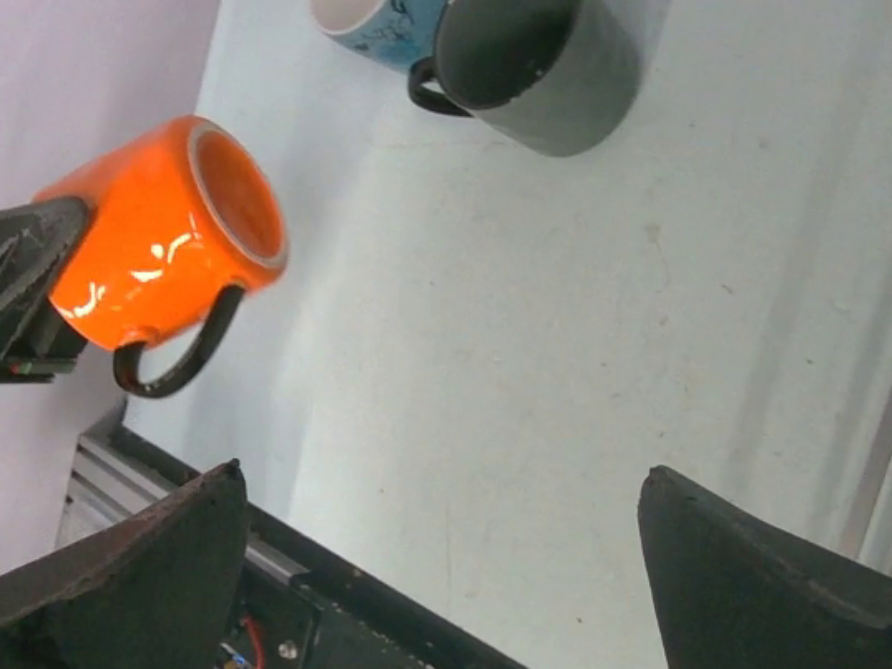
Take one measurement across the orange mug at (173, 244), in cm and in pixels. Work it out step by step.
Physical span ≈ 11.0 cm
Edges: (67, 319), (267, 179)
Apparent span = √((267 - 67)² + (319 - 179)²) = 244 px
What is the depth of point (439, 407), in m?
0.485
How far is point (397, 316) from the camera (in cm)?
51.5
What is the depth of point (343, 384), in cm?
54.3
